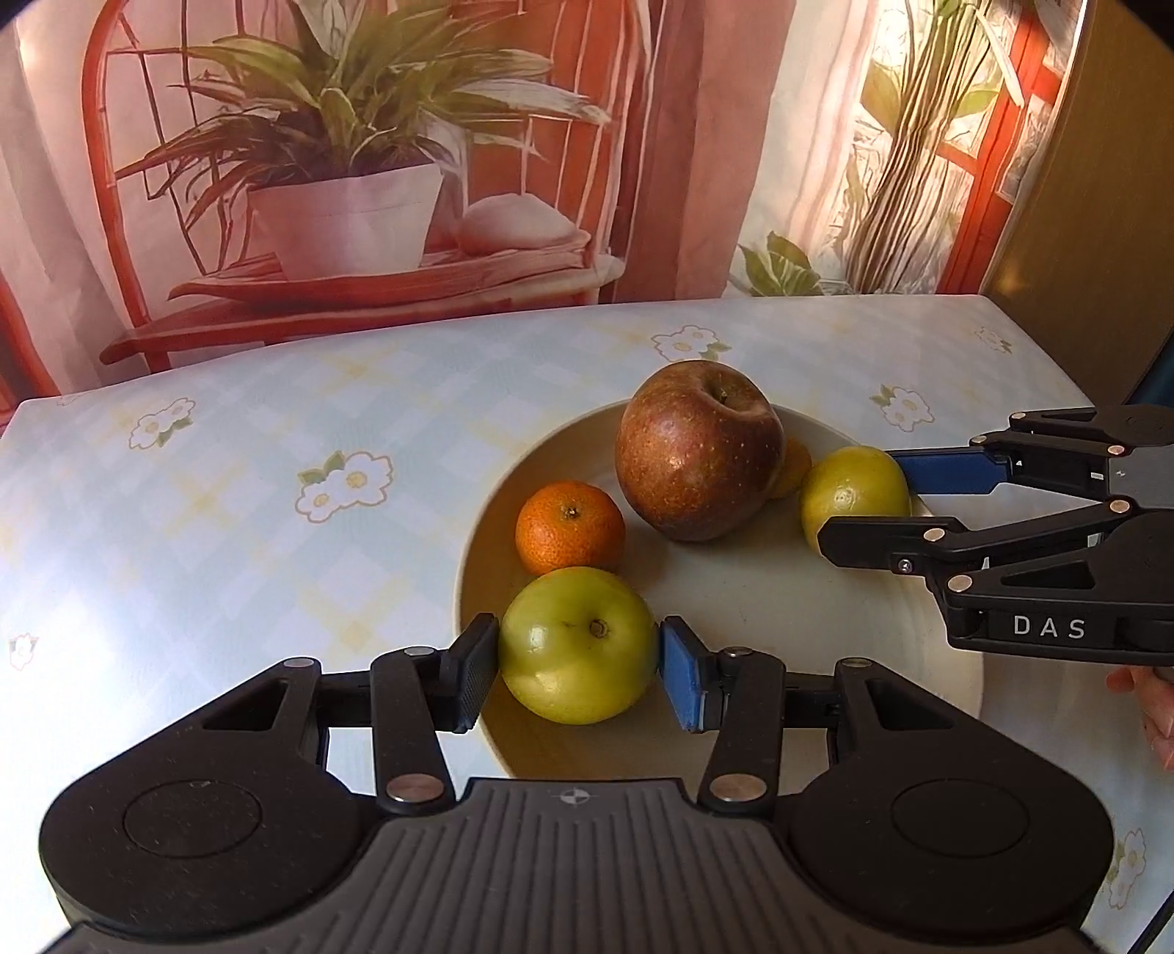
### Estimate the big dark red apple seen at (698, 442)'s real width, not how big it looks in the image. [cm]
6.3 cm

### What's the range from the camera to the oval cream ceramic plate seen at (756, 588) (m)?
0.200 m

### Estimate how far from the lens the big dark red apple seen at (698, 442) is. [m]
0.177 m

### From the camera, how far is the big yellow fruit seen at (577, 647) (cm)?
13.1 cm

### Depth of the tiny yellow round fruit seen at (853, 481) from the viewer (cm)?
18.5 cm

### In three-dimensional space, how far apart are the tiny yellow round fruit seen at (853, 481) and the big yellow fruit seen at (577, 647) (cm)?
12.3 cm

